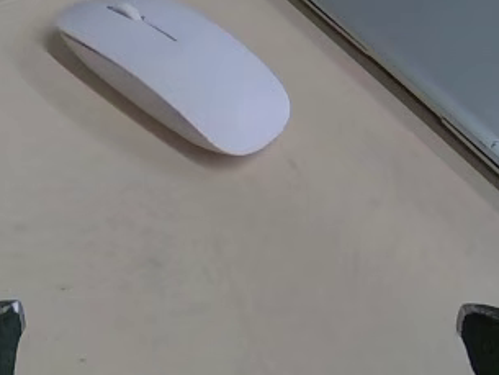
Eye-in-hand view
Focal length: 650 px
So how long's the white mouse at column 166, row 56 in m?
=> That's around 0.107 meters.
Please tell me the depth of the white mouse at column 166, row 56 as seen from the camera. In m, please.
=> Somewhere near 0.272 meters.
